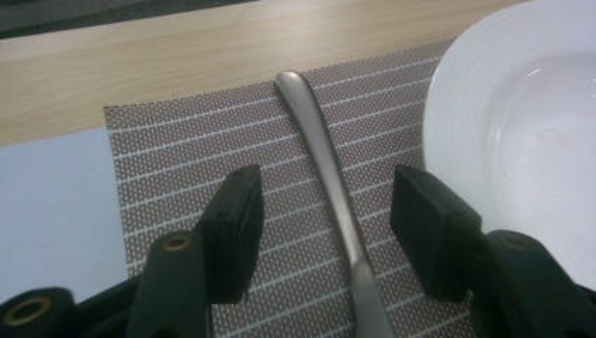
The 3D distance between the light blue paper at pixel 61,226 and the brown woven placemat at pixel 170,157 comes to 0.052 meters.
